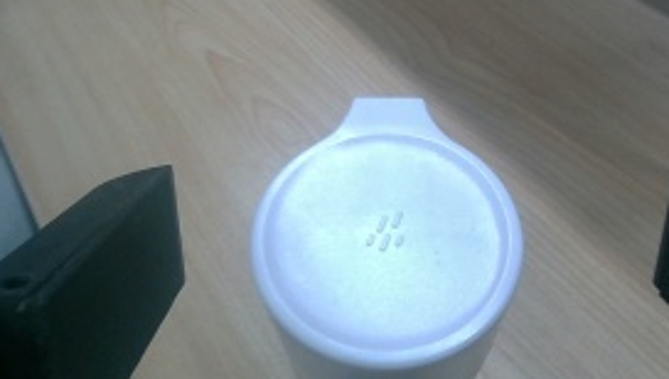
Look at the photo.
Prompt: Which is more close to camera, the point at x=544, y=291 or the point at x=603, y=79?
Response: The point at x=544, y=291

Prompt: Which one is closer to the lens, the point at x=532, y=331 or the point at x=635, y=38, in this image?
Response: The point at x=532, y=331

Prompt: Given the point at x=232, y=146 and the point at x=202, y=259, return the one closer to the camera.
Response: The point at x=202, y=259

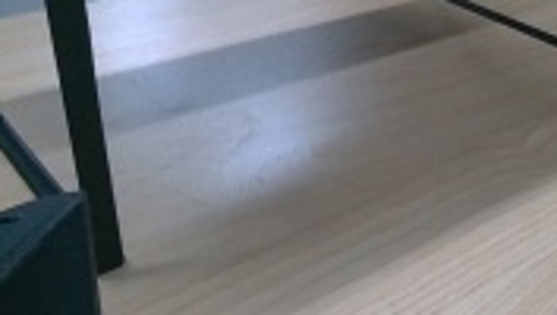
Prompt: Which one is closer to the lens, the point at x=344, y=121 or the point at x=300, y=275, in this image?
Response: The point at x=300, y=275

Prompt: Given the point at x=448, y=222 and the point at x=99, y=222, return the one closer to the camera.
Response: The point at x=99, y=222

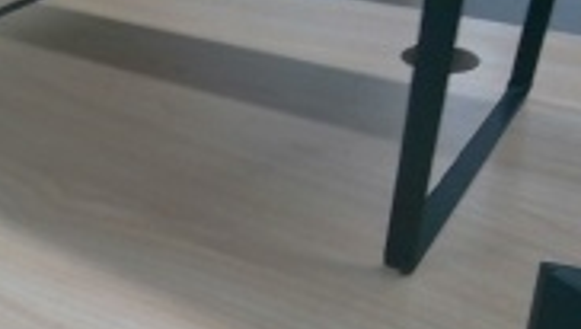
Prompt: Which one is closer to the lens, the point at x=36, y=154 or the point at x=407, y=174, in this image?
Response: The point at x=407, y=174

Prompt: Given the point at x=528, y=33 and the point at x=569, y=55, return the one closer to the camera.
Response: The point at x=528, y=33

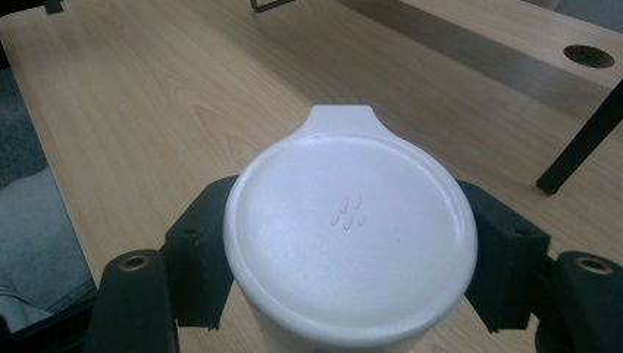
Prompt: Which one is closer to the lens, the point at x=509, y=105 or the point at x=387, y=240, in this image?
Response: The point at x=387, y=240

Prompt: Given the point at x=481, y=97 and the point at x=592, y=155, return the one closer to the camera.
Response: The point at x=592, y=155

